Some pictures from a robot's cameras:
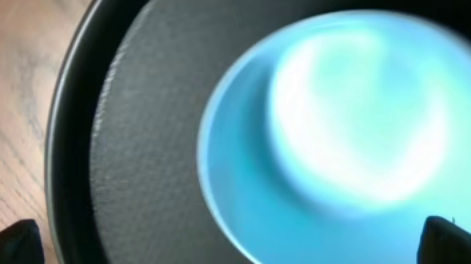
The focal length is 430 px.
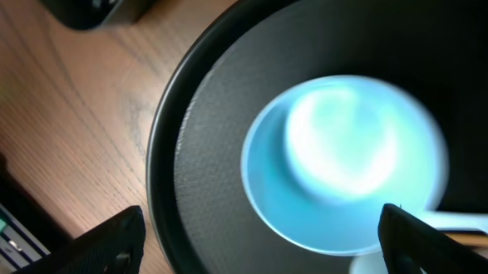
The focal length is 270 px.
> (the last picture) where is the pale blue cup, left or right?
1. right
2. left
1. right
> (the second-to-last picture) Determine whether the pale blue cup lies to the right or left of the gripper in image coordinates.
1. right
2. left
1. right
